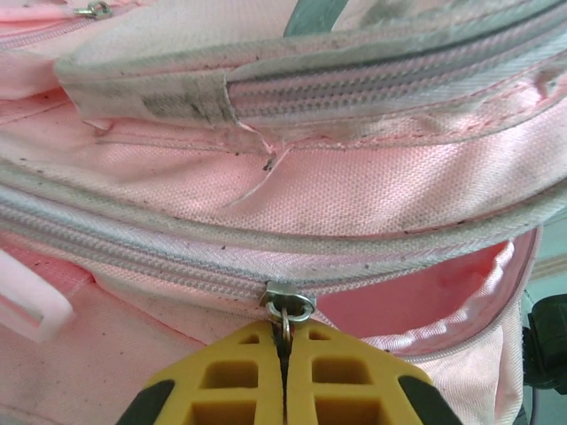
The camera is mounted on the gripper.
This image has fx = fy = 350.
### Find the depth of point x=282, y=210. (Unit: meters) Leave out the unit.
0.093

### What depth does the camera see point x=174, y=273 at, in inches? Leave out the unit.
3.7

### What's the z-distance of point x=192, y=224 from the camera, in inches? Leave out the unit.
3.7

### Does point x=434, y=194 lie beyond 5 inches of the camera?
No.

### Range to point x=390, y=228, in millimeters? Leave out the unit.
92

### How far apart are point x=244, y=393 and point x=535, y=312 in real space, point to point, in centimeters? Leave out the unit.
46.6

